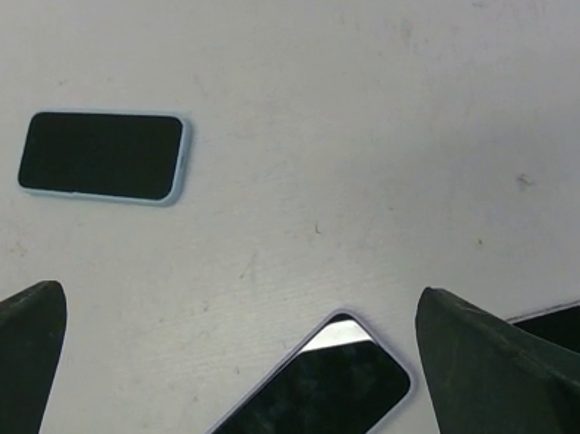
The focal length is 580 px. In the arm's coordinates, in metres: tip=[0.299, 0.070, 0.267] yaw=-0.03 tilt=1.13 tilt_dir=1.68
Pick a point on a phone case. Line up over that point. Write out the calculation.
Phone case: pixel (394, 353)
Going straight down, the gripper lands at: (357, 342)
Offset right in the image: about 0.023 m
Offset up in the image: about -0.007 m
Image right, in the arm's axes = (cos(yaw), sin(yaw)) = (cos(-0.03), sin(-0.03)) = (1.000, -0.030)
Image up, in the arm's axes = (-sin(yaw), cos(yaw)) = (0.030, 1.000)
Move = offset right * image right + offset up * image up = 0.023 * (1.000, -0.030) + (-0.007) * (0.030, 1.000) = (0.023, -0.008) m
Goal = tip + move = (0.299, 0.070) + (0.023, -0.008) = (0.322, 0.062) m
Distance to move = sqrt(0.023^2 + (-0.008)^2) = 0.024 m
Already lined up (within 0.02 m)? 0.024 >= 0.02, so no
